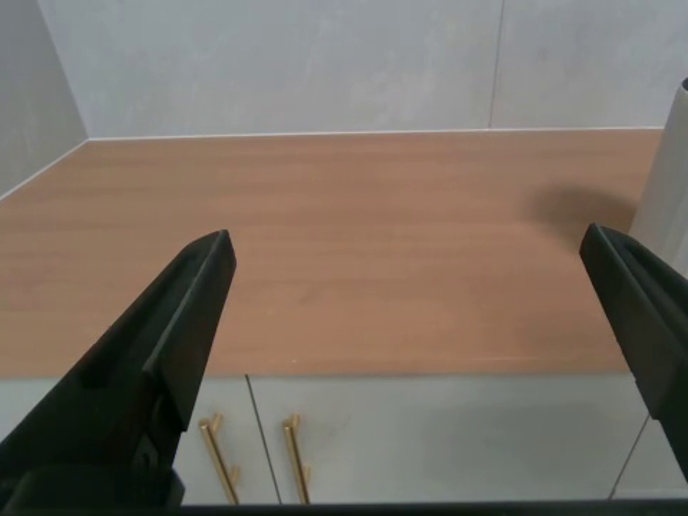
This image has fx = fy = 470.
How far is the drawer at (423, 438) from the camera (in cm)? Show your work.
Real size ≈ 35.9 cm
Endpoints: (267, 440), (636, 437)
Size in pixels = √((636 - 267)² + (440 - 437)²) = 369 px
Distance = focal length · real size / size in pixels = 470 · 35.9 / 369 = 45.7 cm
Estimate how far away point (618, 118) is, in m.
0.842
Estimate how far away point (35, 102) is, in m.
0.702
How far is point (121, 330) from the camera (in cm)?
8.7
